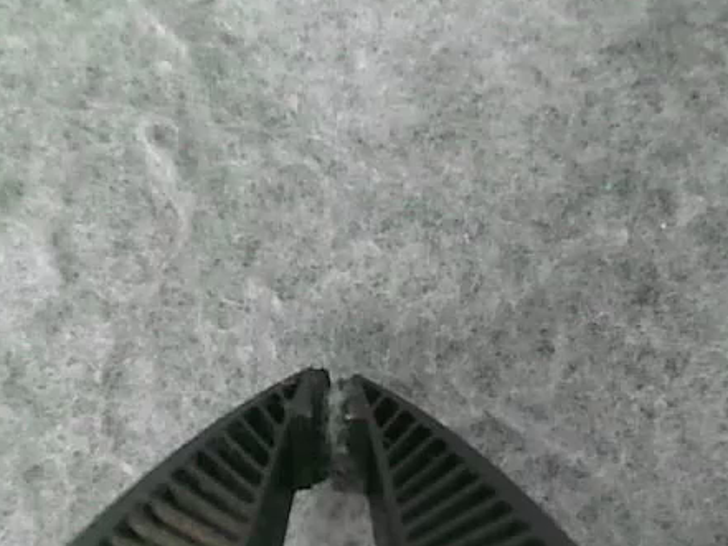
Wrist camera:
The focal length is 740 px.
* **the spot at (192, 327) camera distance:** 0.143 meters
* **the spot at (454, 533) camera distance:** 0.093 meters
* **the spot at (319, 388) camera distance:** 0.131 meters
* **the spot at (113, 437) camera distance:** 0.141 meters
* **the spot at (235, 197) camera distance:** 0.147 meters
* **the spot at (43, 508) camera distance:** 0.139 meters
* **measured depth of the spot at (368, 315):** 0.143 meters
